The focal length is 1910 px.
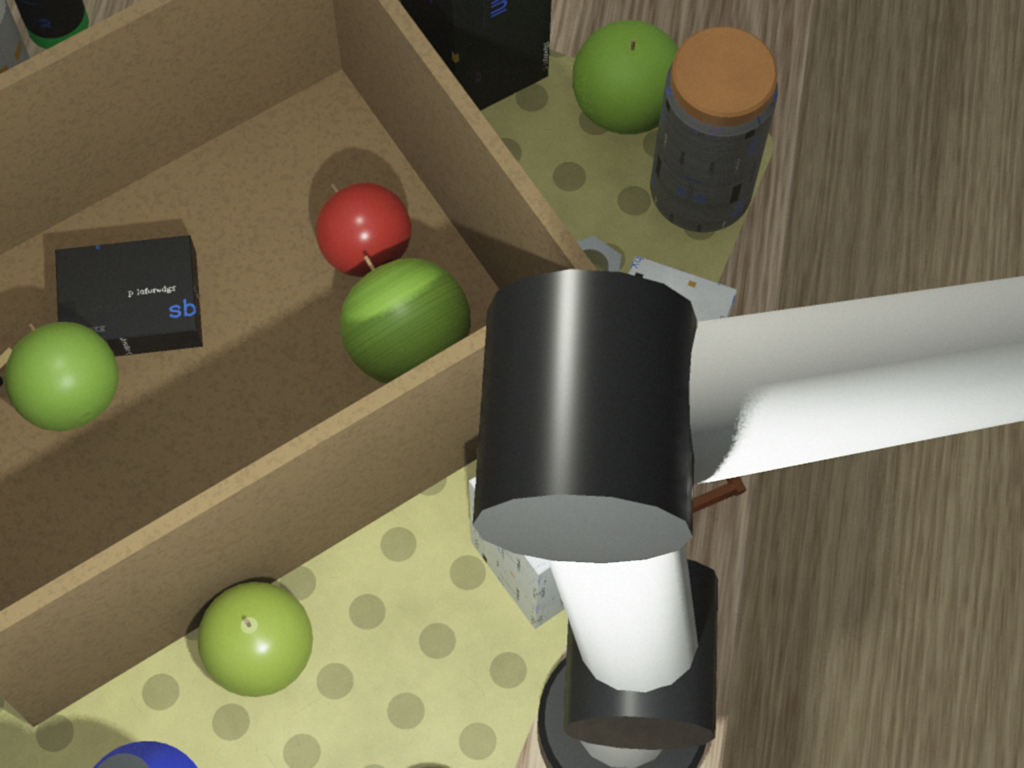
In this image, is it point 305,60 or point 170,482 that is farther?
point 305,60

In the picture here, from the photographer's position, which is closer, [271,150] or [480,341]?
[480,341]

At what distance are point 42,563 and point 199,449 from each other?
0.119 metres

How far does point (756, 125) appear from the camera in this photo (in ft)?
3.780

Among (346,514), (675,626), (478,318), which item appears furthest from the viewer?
(478,318)

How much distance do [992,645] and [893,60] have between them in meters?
0.728

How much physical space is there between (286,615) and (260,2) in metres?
0.383

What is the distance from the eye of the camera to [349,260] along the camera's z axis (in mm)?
1214

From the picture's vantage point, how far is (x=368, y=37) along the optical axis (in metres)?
1.208

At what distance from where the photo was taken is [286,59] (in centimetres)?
126.6

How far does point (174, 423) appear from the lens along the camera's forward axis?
3.989 ft

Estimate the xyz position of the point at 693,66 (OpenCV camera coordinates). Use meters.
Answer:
(0.109, -0.190, 1.145)

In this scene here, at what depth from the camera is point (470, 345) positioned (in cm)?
105.6

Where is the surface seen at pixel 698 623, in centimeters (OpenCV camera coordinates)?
(9.3, 11.9, 95.3)

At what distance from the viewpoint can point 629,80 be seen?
48.91 inches

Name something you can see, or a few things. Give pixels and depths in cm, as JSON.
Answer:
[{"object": "box", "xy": [133, 293], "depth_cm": 122.0}]

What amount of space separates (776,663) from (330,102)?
3.167 ft

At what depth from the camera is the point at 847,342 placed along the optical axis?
71.2cm
